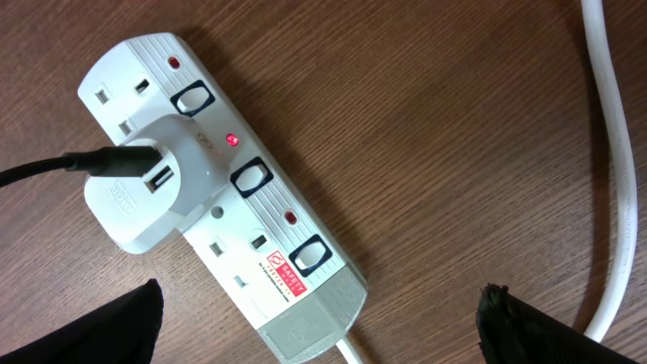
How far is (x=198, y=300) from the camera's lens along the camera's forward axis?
21.7cm

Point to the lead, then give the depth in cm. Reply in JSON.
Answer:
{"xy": [622, 152], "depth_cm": 17.2}

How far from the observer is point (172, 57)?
18.4 cm

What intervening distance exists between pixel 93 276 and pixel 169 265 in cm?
5.9

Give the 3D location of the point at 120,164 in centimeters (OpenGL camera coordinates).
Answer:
(-8.0, 0.7, -13.0)

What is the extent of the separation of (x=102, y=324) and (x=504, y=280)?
0.650 ft

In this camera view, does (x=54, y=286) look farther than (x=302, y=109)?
Yes

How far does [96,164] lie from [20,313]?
0.683ft

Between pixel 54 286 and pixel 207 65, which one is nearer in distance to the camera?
pixel 207 65

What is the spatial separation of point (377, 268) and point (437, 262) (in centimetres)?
3.5

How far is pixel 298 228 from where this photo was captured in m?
0.182

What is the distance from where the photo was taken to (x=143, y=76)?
0.596 feet

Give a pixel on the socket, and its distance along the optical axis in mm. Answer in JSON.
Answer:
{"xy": [253, 218], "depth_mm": 181}

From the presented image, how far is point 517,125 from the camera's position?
182 millimetres

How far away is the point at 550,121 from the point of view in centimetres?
18.0

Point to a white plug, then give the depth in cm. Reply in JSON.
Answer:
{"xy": [152, 192], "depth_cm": 15.1}

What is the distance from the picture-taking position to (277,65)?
7.77 inches

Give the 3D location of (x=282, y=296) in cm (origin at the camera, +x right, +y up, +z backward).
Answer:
(-2.1, -6.4, -18.2)

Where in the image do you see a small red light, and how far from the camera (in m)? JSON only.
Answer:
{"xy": [233, 141], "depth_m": 0.183}

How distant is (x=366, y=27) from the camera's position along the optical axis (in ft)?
0.620
